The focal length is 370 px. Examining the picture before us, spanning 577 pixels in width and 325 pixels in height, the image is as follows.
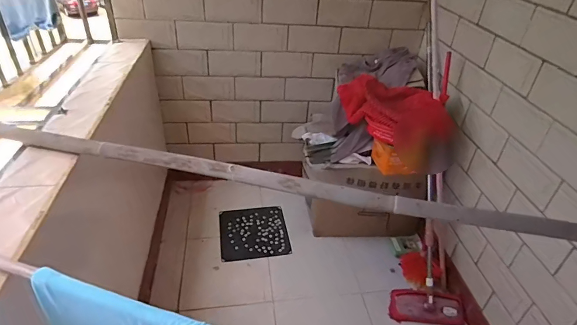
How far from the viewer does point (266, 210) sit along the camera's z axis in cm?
198.5

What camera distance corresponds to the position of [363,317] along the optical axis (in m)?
1.519

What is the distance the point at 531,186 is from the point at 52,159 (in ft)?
4.442

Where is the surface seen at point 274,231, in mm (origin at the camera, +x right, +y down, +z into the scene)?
(-72, 354, 1878)

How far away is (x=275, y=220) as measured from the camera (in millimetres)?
1936

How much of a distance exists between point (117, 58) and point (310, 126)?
97.4cm

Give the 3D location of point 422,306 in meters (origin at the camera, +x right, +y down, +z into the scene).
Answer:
(0.542, 0.582, 1.474)

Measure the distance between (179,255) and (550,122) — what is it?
1.558 meters

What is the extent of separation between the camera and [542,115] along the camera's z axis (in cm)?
109.6

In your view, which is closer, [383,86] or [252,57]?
[383,86]

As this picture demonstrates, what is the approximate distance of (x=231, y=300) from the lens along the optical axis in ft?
5.111

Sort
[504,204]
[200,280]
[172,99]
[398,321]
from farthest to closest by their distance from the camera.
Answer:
[172,99]
[200,280]
[398,321]
[504,204]

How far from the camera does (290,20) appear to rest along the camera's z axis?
1711 mm

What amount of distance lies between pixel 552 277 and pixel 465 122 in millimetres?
675

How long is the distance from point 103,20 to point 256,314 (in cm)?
144.3

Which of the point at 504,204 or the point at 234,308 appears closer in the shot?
the point at 504,204

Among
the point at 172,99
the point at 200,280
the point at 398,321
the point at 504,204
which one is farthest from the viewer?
the point at 172,99

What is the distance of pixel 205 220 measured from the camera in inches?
73.41

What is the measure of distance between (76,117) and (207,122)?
0.892 meters

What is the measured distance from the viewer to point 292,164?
6.774 ft

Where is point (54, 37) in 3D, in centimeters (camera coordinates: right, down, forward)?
(-101.7, -54.4, 159.9)

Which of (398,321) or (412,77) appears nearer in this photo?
(398,321)

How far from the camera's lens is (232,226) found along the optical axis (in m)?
1.870
